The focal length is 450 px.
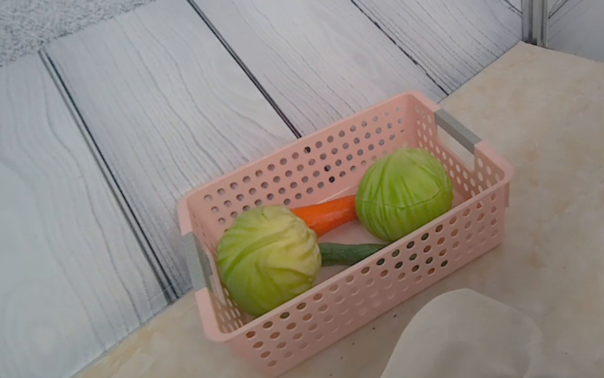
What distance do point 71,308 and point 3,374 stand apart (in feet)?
0.234

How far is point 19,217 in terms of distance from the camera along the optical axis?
456 millimetres

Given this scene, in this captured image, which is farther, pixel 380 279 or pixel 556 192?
pixel 556 192

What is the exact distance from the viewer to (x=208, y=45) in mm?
497

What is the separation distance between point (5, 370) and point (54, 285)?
0.078 meters

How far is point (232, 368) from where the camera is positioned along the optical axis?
417 mm

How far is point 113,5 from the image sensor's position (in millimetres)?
459

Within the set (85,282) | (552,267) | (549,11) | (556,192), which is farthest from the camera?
(549,11)

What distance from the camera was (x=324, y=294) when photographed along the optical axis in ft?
1.189

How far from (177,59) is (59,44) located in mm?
91

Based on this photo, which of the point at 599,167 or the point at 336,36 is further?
the point at 336,36

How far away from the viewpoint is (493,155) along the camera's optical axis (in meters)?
0.386

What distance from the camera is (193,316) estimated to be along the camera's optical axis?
478 mm

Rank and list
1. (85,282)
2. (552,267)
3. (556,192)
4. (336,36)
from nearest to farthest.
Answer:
(552,267) < (556,192) < (85,282) < (336,36)

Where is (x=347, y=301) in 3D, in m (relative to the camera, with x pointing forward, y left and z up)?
(0.377, -0.041, -0.089)

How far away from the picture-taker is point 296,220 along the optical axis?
1.366 ft

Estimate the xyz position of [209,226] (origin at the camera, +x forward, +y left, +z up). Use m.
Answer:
(0.501, 0.088, -0.039)

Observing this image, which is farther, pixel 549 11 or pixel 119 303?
pixel 549 11

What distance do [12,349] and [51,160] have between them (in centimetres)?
16.1

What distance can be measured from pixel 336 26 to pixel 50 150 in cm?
31.2

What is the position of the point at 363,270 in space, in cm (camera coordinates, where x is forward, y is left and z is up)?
(36.8, -5.3, -6.4)

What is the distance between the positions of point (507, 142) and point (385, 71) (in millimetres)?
183

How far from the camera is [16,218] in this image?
0.456m
